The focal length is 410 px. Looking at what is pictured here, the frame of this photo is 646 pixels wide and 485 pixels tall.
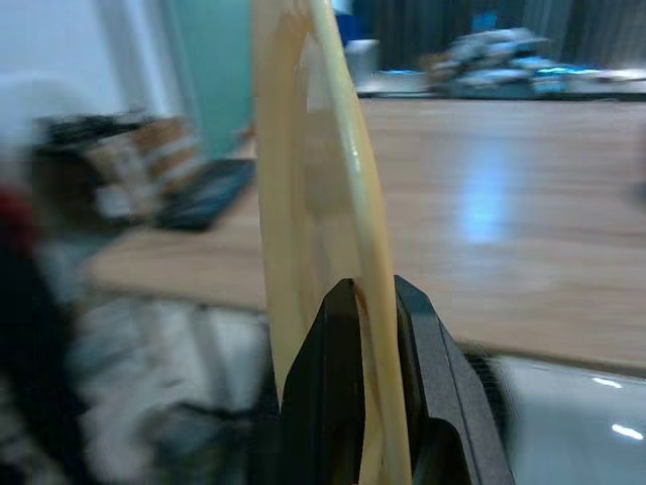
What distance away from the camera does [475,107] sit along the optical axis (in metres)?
0.844

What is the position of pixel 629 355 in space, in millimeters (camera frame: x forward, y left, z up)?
(230, -173, -66)

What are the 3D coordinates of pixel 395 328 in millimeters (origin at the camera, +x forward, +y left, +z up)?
(77, -13, -17)

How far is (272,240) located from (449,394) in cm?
13.5

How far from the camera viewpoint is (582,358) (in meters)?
0.238

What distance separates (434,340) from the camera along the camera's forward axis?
0.252ft

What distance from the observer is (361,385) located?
0.069m

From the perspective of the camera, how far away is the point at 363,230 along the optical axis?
0.254 feet

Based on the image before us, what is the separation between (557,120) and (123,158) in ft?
3.625

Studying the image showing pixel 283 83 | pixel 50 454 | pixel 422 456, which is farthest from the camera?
pixel 50 454

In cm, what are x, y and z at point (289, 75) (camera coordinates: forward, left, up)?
(15.3, 1.3, 6.1)

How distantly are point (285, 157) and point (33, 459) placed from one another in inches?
34.64

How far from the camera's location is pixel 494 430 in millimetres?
65

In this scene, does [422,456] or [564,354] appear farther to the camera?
[564,354]

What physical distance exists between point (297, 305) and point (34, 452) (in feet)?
2.753

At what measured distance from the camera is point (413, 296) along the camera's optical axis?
8.7 centimetres

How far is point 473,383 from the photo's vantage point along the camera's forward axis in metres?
0.071

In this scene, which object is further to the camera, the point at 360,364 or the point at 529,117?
the point at 529,117

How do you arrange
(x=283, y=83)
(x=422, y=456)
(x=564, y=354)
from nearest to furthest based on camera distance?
1. (x=422, y=456)
2. (x=283, y=83)
3. (x=564, y=354)

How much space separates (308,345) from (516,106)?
90.2 centimetres

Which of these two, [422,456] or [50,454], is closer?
[422,456]

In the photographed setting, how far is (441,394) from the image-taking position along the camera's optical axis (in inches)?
2.66

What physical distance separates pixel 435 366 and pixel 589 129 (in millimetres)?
836
